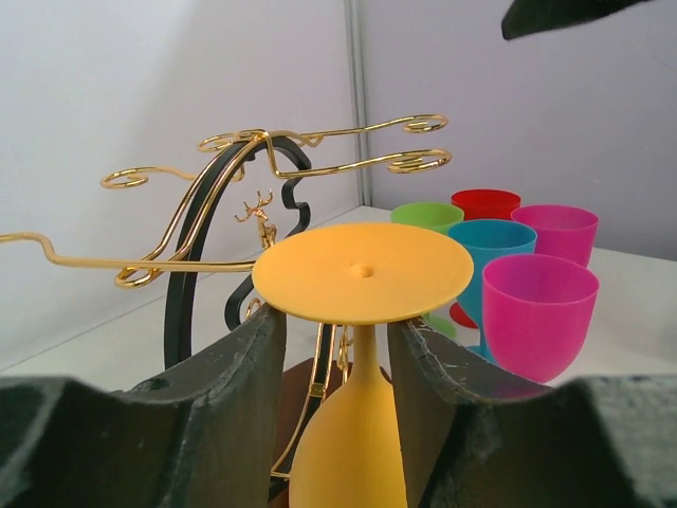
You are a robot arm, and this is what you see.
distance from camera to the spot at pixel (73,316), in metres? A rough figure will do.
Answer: Maybe 0.63 m.
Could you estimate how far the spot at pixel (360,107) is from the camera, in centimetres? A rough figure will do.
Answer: The spot at pixel (360,107) sits about 100 cm away.
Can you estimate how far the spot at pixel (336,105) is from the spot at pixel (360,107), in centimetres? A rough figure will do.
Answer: It comes to 7 cm.
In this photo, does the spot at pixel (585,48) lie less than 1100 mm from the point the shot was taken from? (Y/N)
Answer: Y
